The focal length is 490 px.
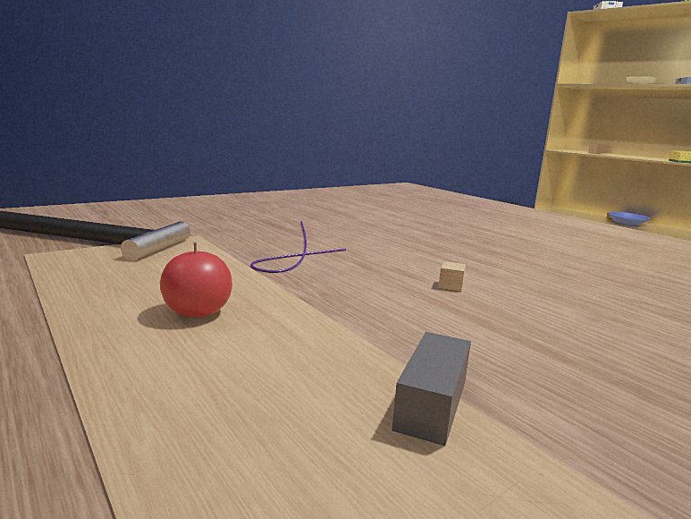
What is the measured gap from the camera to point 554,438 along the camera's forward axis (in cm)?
30.3

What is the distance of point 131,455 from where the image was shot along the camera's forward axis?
0.875 ft

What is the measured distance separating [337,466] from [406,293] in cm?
28.6

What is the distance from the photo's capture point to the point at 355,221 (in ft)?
2.85

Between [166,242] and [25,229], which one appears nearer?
[166,242]

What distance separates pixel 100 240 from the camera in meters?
0.65

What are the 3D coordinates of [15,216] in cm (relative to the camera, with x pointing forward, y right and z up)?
(67.5, -45.9, 6.0)

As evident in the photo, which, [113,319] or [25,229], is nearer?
[113,319]

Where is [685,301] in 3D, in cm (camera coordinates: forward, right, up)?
(55.7, 39.1, -4.8)

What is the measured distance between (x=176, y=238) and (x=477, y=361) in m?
0.44

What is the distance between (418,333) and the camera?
0.44 m

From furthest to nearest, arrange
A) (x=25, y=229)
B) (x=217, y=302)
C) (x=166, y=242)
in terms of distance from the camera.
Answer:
(x=25, y=229) → (x=166, y=242) → (x=217, y=302)

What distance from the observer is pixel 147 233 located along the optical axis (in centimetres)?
60.9

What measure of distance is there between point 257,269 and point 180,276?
171 millimetres

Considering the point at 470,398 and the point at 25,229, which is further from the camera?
the point at 25,229

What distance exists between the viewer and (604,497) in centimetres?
25.5

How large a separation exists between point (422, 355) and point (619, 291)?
37.6cm

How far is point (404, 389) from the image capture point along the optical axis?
288 millimetres

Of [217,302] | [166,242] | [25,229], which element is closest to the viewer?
[217,302]

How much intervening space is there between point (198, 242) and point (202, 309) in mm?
275

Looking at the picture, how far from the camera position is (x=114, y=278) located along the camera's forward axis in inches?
20.75

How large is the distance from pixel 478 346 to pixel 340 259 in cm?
26.4

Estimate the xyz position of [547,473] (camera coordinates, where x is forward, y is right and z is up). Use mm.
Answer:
(270, 113, -120)
